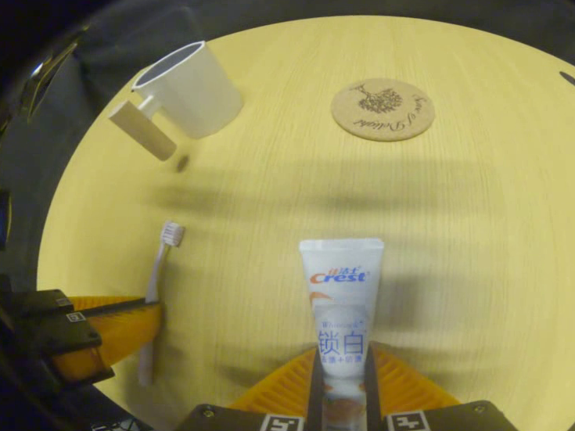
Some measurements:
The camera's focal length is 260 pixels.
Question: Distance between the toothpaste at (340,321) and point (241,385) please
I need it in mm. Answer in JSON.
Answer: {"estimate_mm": 113}

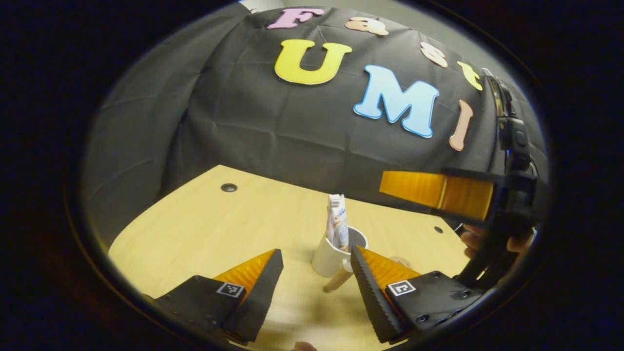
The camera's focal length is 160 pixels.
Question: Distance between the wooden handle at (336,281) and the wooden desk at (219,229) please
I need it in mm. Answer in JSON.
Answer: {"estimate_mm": 293}

